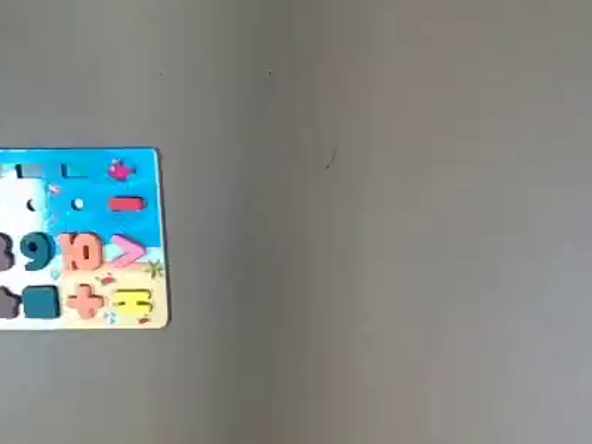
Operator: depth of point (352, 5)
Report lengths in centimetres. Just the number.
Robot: 53.9
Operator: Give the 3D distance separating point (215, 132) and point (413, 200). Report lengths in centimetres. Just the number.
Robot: 20.1
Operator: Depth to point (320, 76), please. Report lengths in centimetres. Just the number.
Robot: 54.9
